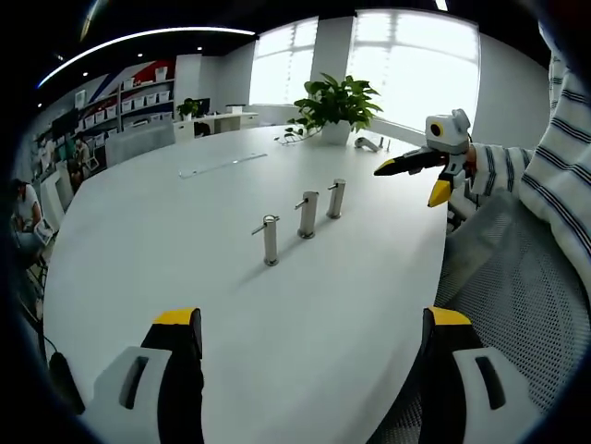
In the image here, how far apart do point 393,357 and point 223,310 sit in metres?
0.175

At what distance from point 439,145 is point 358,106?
0.608m

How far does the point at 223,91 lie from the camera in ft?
12.554

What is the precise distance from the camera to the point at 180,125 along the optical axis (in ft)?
6.777

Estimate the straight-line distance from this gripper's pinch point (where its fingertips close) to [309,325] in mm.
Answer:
67

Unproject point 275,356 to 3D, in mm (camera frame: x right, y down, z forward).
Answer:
(-29, 113, 141)

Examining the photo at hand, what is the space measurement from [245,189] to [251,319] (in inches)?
11.40

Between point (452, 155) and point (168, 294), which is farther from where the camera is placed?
point (452, 155)

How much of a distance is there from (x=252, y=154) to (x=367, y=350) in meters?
0.625

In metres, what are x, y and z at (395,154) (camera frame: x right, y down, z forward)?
(0.479, -0.396, 0.947)

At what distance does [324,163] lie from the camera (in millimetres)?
593

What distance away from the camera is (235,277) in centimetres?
20.9

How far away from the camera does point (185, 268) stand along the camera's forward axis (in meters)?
0.205

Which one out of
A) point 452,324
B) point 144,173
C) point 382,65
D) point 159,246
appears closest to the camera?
point 452,324

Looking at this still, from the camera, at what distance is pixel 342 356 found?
14.6 cm

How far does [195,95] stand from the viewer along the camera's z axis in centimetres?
355.4

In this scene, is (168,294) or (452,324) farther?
(168,294)

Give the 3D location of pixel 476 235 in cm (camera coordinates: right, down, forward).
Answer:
(30.4, 1.7, 25.8)

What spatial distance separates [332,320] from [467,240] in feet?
0.973

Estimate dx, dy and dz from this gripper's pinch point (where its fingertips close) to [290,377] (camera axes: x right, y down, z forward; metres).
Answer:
(-0.019, 0.067, 0.011)

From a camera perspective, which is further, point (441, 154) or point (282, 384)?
point (441, 154)

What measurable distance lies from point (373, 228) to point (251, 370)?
0.901ft

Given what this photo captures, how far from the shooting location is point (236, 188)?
39.3cm

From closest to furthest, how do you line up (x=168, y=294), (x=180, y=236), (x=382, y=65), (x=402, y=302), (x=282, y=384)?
(x=282, y=384) → (x=168, y=294) → (x=402, y=302) → (x=180, y=236) → (x=382, y=65)

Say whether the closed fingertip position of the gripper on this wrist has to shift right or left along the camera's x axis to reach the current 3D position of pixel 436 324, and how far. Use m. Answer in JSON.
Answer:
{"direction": "right", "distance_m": 0.064}

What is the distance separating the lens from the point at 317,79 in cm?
232.2

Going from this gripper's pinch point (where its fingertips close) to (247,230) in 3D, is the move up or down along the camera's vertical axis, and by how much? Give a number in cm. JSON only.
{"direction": "up", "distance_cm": 5.2}
